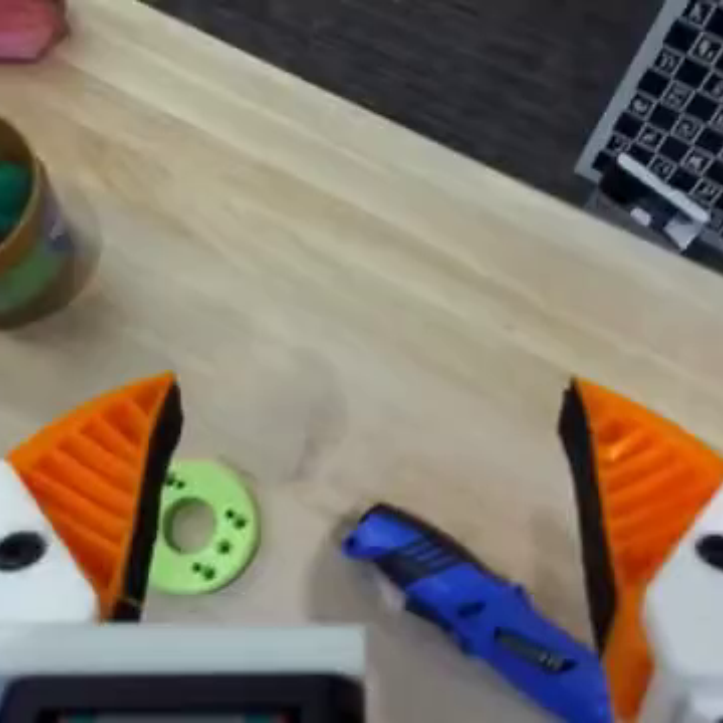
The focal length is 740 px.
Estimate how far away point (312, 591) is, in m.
0.496
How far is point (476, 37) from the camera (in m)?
1.761
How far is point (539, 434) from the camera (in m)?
0.533
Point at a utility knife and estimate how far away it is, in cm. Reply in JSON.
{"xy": [472, 615], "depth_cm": 45.5}
